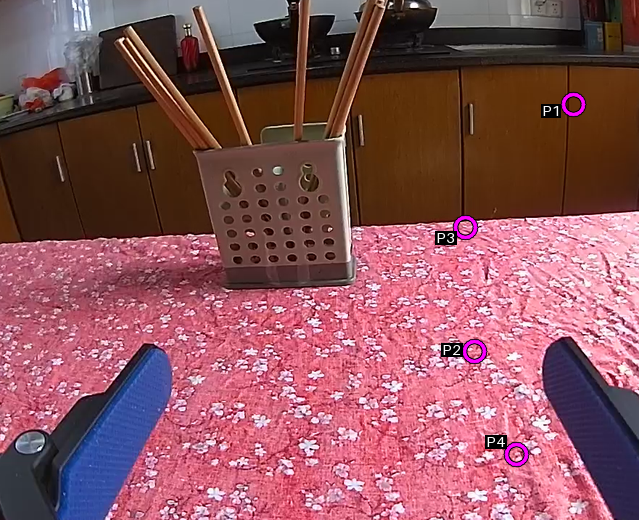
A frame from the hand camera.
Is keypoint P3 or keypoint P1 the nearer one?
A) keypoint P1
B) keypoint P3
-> B)
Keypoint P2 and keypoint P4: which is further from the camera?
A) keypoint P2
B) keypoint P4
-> A)
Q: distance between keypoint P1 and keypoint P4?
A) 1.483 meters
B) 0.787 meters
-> A)
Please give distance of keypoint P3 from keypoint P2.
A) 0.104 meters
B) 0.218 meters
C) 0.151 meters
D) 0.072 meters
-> B)
